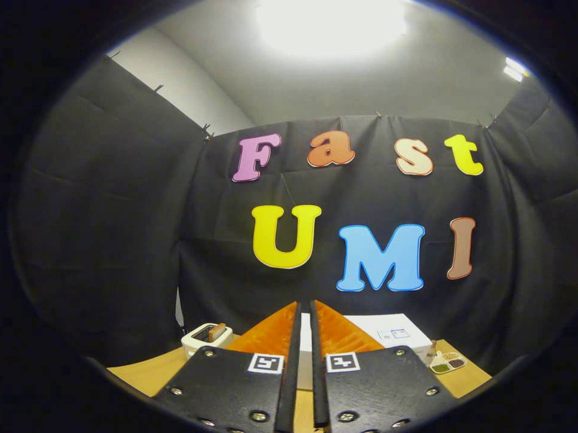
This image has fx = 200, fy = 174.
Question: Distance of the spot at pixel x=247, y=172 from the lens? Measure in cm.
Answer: 98.0

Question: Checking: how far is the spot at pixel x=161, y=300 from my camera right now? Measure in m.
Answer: 0.775

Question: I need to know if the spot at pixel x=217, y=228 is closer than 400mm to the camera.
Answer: No.

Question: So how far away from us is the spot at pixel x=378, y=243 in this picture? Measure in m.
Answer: 0.686

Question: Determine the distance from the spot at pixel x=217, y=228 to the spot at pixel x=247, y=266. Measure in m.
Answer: 0.271

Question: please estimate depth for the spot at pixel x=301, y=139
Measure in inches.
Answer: 37.9

